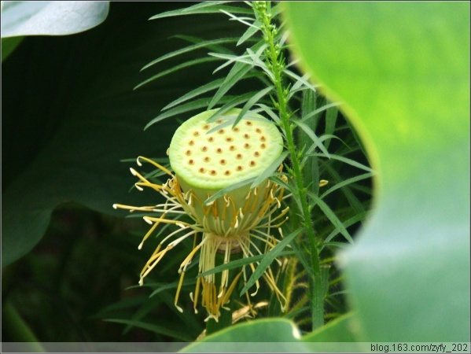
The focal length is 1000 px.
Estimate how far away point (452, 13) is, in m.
0.34
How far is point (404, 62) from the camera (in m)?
0.34
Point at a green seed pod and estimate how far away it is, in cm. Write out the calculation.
Pixel: (223, 214)
Edges: (207, 318), (229, 110)
Size in the image = √((229 - 207)² + (318 - 110)²) = 209 px
True size ≈ 9.5 cm
Depth = focal length · true size / size in the image = 1000 · 9.5 / 209 = 45.5 cm
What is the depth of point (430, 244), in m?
0.32
